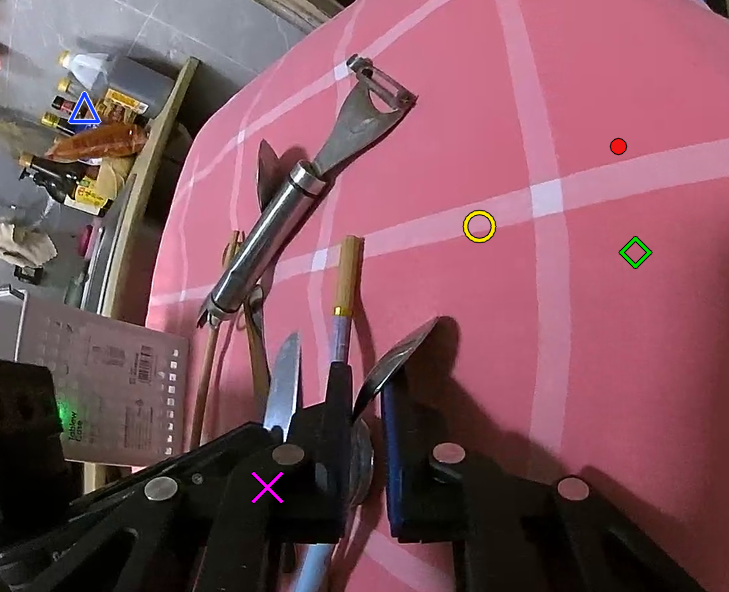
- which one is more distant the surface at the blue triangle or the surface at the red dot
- the surface at the blue triangle
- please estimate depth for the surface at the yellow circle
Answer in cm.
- 10.8 cm
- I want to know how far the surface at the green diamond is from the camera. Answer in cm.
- 7.4 cm
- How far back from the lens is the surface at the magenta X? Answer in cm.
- 6.8 cm
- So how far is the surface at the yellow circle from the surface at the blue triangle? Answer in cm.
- 99.2 cm
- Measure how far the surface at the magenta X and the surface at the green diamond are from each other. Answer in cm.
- 8.8 cm
